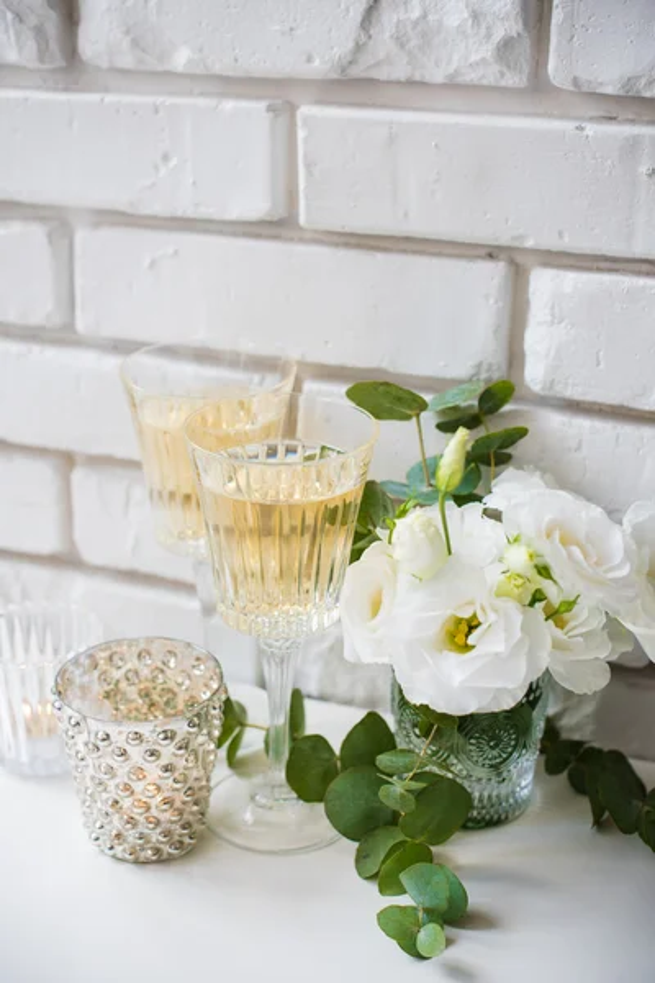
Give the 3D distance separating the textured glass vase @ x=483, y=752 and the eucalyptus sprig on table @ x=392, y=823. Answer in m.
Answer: 0.048 m
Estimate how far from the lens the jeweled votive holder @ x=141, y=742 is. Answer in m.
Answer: 0.797 m
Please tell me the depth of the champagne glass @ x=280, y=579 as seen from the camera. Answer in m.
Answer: 0.803 m
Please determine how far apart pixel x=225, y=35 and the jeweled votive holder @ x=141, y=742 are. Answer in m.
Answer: 0.300 m
